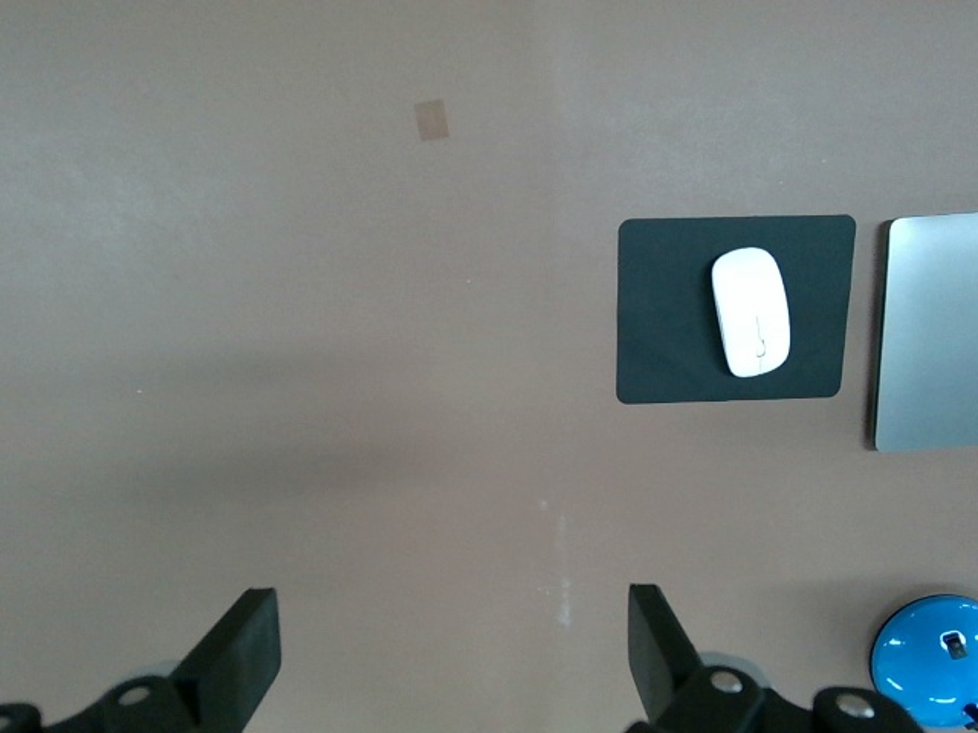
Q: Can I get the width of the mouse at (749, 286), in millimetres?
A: approx. 62 millimetres
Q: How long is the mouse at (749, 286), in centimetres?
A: approx. 11.2 centimetres
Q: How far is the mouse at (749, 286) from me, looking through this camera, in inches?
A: approx. 20.0 inches
